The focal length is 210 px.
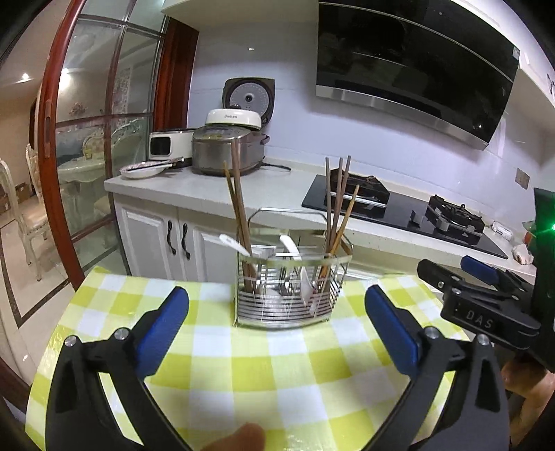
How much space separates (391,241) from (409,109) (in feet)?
2.188

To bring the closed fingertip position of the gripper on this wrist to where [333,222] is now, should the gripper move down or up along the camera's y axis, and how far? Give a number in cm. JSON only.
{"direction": "up", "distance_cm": 4.5}

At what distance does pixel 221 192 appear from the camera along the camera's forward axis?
1.938 ft

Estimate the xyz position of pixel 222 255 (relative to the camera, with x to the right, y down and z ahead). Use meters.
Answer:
(-0.163, 0.080, 0.630)

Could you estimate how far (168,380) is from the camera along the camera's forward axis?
20.3 cm

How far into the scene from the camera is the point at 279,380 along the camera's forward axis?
0.768 ft

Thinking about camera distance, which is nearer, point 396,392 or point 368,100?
point 396,392

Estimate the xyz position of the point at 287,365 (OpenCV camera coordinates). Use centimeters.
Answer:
(1.5, 19.3, 25.7)

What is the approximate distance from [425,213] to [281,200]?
1.760 feet

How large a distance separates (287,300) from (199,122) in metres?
1.129

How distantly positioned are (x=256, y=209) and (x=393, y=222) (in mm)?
368

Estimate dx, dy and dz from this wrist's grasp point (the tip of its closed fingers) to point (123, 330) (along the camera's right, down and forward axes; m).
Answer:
(-0.067, 0.010, -0.062)

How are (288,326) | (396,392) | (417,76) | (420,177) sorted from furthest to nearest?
1. (420,177)
2. (417,76)
3. (288,326)
4. (396,392)

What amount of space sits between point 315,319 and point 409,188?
0.894 meters

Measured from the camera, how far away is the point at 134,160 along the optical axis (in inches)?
37.09

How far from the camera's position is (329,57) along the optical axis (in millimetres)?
624

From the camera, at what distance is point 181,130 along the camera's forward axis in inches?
31.18

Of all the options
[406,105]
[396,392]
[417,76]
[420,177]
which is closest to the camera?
[396,392]

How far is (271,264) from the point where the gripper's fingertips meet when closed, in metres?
0.113

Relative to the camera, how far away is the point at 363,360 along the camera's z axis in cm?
26.6

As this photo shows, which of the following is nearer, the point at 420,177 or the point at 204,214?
the point at 204,214

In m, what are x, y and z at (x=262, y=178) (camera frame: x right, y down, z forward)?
(-0.052, -0.188, 0.786)

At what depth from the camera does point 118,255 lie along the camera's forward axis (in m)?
0.978

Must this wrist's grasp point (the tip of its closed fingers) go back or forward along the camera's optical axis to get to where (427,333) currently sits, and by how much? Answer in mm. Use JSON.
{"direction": "back", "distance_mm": 64}

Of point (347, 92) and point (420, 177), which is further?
point (420, 177)

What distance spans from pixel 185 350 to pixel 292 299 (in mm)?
176

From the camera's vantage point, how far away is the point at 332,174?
744mm
